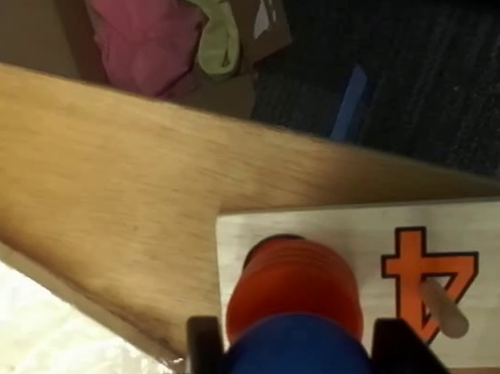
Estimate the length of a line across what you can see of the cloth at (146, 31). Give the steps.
Real span ~ 15.7 cm
Endpoints: (97, 25), (199, 39)
Span in the image = sqrt((199 - 97)**2 + (39 - 25)**2) = 103 px
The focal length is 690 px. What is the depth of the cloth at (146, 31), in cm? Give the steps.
Distance from the camera = focal length * real span / span in the image = 690 * 15.7 / 103 = 105.2 cm
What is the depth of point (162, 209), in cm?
23.9
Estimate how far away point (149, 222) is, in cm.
24.1
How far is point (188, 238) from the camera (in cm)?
23.9
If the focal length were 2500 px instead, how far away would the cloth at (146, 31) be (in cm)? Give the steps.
Distance from the camera = focal length * real span / span in the image = 2500 * 15.7 / 103 = 381.1 cm
